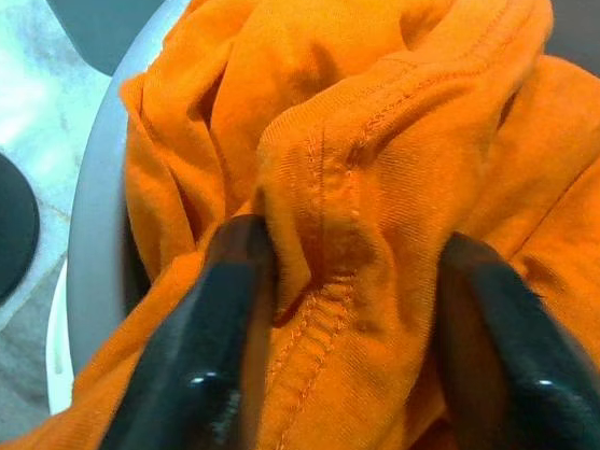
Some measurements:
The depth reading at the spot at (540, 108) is 11.7 centimetres.
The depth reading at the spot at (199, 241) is 11.9 centimetres.
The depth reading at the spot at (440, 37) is 11.7 centimetres.
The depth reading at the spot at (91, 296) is 12.0 centimetres.
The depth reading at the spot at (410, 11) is 12.5 centimetres.
